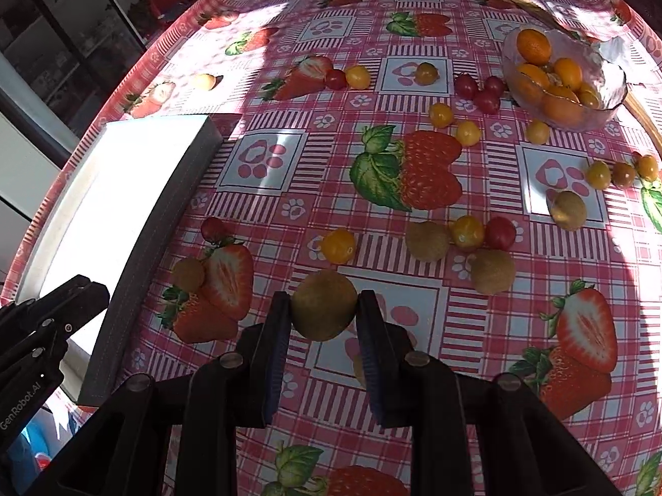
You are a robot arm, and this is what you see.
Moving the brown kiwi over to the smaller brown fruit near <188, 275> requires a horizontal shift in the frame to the left.
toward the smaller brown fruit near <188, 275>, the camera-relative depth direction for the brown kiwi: farther
